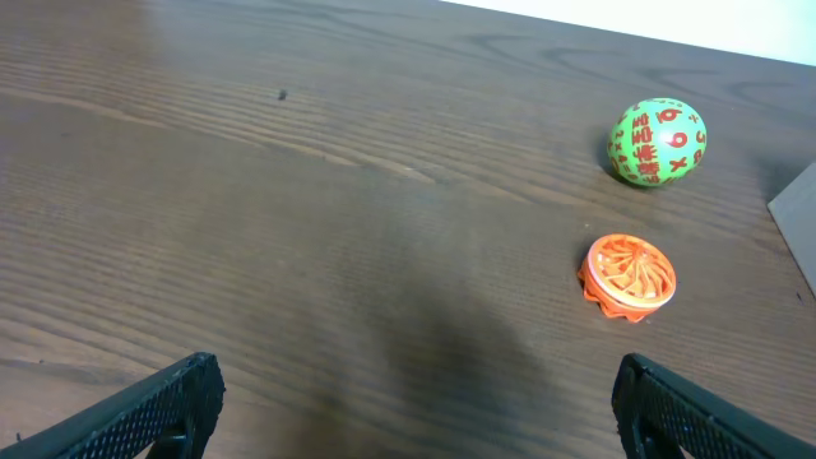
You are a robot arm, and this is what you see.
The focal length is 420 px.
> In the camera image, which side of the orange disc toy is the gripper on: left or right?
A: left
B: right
A: left
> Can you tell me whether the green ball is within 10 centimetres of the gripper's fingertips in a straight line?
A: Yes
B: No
B: No
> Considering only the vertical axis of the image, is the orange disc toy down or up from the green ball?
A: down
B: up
A: down
